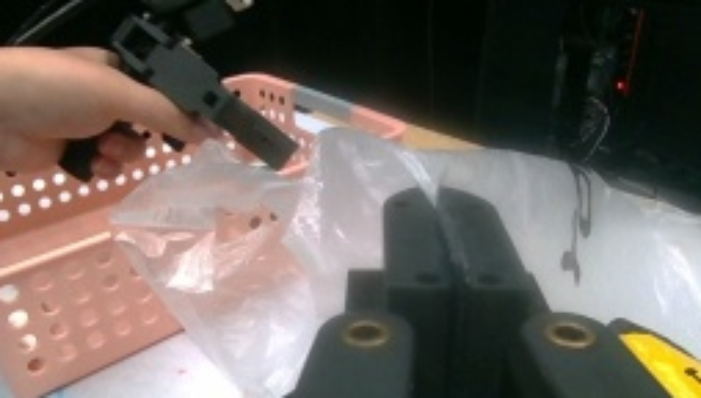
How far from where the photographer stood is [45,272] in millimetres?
294

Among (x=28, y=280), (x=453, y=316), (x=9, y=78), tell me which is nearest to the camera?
(x=453, y=316)

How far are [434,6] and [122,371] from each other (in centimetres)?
133.5

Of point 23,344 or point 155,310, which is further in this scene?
point 155,310

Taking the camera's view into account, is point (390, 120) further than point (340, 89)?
No

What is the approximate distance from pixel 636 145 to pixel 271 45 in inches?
48.55

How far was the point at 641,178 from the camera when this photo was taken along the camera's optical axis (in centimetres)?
188.7

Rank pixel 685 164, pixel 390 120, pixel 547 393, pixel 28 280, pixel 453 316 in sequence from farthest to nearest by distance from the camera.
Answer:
pixel 685 164 > pixel 390 120 > pixel 28 280 > pixel 453 316 > pixel 547 393

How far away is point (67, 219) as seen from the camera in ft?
1.623

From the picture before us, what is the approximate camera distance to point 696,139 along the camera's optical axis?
174.6 centimetres

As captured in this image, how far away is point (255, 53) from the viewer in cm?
157.2

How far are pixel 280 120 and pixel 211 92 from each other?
175 millimetres

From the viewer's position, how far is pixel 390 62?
1538mm

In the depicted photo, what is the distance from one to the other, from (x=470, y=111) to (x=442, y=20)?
0.233 meters

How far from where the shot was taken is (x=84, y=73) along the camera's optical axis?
0.355 meters

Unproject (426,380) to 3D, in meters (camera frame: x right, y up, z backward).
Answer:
(0.011, -0.025, -0.083)

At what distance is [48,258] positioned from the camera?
0.291m

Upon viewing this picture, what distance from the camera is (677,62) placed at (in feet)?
5.838

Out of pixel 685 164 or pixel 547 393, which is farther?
pixel 685 164

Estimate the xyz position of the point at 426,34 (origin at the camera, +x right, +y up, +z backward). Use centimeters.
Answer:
(19.7, 42.2, -155.2)

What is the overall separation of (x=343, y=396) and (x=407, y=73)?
1.561 metres

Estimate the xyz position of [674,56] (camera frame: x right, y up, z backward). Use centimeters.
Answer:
(99.0, 43.4, -178.4)

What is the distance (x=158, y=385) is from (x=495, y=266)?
0.283m
